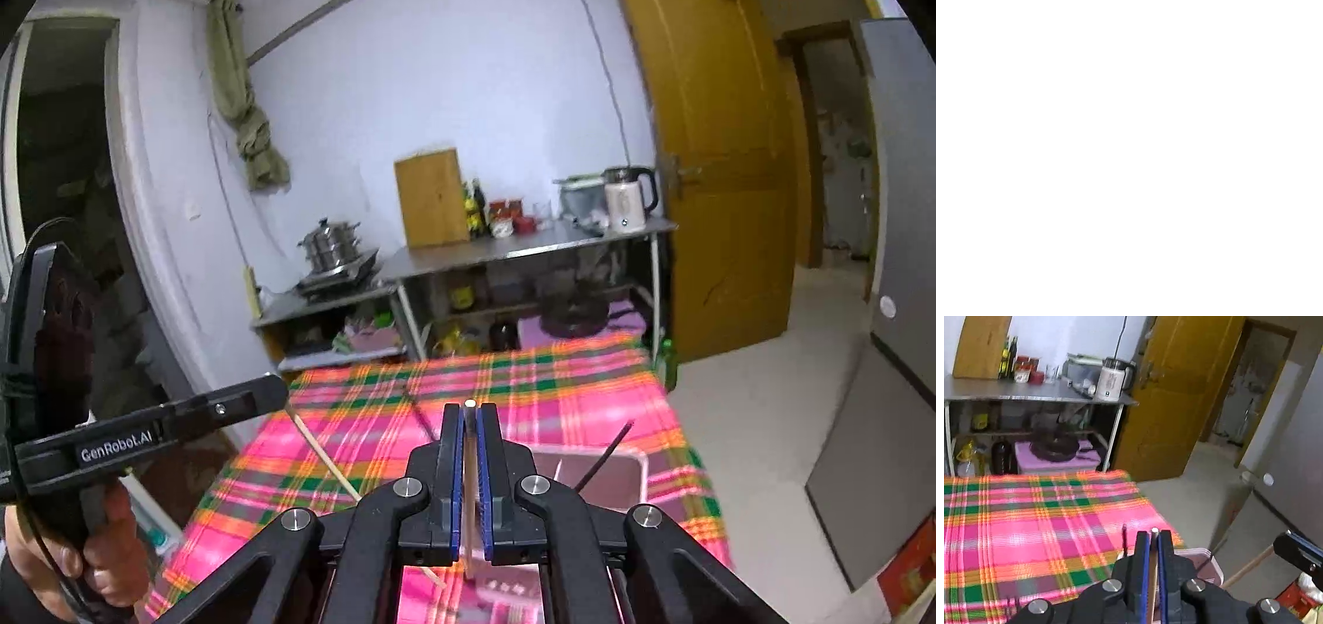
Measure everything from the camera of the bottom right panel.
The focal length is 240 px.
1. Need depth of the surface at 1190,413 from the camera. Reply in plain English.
The z-distance from the camera to the surface at 1190,413 is 189.0 cm.
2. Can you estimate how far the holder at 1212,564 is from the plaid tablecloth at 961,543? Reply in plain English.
The real-world distance between the plaid tablecloth at 961,543 and the holder at 1212,564 is approximately 45.2 cm.
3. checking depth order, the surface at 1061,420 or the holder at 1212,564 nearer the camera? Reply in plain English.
Weighing the surface at 1061,420 against the holder at 1212,564 for camera distance, the nearer is the holder at 1212,564.
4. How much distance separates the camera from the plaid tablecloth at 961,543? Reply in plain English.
The distance from the camera to the plaid tablecloth at 961,543 comes out to 35.8 cm.
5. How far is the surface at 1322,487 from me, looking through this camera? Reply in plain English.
The distance from the camera to the surface at 1322,487 is 79.1 cm.
